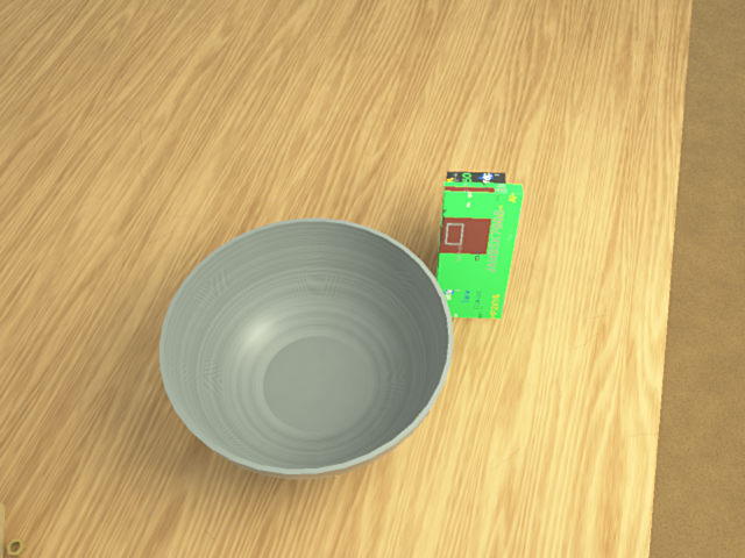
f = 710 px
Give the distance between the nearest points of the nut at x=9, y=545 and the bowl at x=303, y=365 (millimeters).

133 mm

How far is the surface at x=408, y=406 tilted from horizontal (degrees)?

53°

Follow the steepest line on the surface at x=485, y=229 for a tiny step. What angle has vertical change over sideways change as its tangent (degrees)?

75°

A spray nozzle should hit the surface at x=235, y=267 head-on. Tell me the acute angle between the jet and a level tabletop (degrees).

18°

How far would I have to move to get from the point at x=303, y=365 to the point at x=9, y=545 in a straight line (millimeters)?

219 mm

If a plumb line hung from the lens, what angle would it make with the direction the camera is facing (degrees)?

34°

